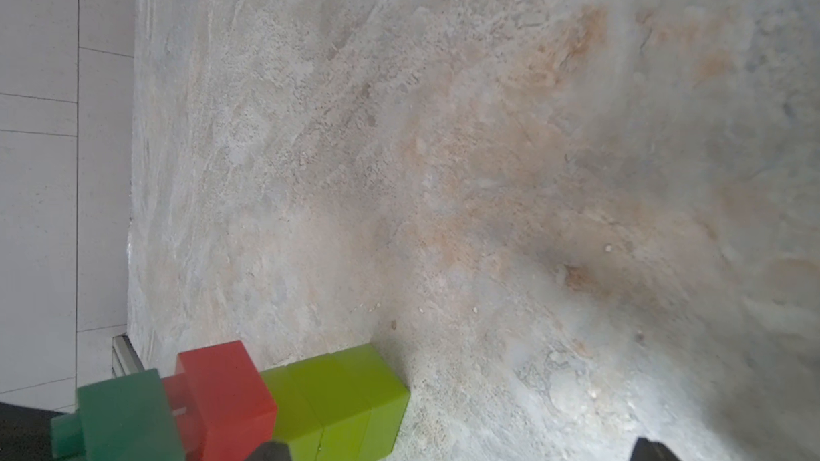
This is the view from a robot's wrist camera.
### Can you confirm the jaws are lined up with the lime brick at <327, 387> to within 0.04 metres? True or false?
False.

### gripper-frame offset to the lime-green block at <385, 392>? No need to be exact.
Left by 0.03 metres, down by 0.05 metres and forward by 0.07 metres.

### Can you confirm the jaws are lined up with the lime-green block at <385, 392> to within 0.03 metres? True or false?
False.

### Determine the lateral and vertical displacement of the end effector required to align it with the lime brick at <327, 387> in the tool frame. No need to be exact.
Left by 0.05 metres and down by 0.05 metres.

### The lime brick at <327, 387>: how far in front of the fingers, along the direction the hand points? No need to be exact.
0.06 metres.

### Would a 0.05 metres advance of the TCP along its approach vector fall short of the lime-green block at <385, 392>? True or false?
True.

